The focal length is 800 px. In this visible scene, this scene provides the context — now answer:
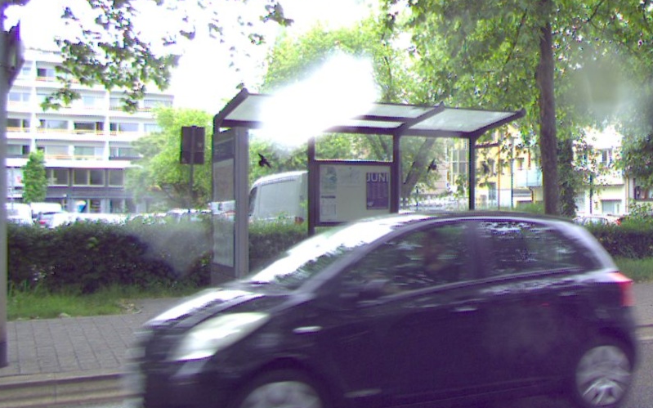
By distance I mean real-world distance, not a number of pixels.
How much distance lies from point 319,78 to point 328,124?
95.2ft

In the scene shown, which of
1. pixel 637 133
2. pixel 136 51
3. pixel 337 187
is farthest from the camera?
pixel 637 133

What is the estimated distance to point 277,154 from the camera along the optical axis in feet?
223

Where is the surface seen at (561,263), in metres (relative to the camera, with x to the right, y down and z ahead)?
(1.95, 0.48, 6.48)

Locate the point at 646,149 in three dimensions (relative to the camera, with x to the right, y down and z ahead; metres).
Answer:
(10.45, -1.70, 24.92)

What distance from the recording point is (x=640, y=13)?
16909mm

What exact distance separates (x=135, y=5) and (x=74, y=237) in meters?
6.24

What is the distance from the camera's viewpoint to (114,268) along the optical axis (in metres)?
14.1

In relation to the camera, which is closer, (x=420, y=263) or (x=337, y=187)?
(x=420, y=263)

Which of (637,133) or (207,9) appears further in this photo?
(637,133)

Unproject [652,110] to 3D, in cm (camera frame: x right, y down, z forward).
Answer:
(1087, -299, 2547)

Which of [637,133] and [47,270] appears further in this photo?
[637,133]

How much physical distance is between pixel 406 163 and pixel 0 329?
37.2 meters

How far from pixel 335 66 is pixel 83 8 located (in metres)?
25.6

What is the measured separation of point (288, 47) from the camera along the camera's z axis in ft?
135

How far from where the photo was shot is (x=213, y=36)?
14356mm

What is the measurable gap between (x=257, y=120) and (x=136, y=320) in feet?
13.4

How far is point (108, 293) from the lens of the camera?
38.3 ft

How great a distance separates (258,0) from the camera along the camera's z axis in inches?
547

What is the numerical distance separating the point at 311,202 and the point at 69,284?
3649 mm

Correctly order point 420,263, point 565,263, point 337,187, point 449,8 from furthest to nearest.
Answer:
point 337,187 → point 449,8 → point 565,263 → point 420,263

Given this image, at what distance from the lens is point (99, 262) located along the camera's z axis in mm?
13572

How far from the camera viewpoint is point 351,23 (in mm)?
39790
